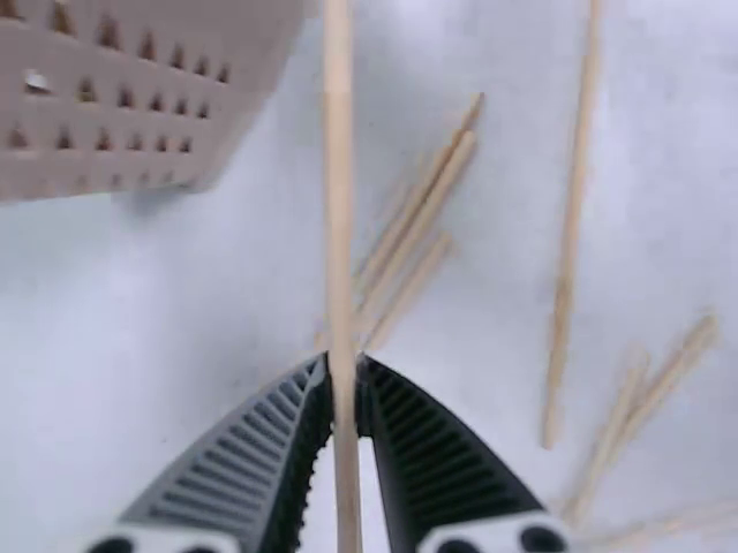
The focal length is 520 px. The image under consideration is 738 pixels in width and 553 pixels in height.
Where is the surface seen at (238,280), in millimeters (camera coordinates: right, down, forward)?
(-50, 4, 221)

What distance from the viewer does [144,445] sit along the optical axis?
0.839ft

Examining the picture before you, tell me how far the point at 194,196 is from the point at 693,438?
0.775 ft

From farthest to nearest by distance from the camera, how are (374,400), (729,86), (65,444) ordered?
(65,444)
(729,86)
(374,400)

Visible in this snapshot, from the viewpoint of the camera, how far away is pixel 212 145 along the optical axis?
8.03 inches

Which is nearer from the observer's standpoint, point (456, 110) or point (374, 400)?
point (374, 400)

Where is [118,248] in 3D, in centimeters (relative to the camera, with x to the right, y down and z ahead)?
(-10.1, -1.0, 22.3)

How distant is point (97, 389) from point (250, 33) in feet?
0.576

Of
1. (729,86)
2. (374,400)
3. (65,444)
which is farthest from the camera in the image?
(65,444)

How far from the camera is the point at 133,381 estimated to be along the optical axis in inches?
9.62

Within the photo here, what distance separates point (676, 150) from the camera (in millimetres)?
199

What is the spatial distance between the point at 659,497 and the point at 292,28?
254mm

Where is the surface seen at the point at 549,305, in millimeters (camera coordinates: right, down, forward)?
(81, 15, 221)

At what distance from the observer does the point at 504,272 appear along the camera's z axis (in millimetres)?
220

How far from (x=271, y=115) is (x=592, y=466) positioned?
20.7 centimetres

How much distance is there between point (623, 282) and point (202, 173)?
177mm

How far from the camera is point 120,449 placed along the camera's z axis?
0.259m

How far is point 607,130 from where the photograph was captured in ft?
0.660

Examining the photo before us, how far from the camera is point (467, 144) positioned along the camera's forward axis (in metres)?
0.208

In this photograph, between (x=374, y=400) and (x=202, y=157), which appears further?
(x=202, y=157)

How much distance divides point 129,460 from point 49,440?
4.3 centimetres

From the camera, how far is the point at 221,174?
0.213 metres
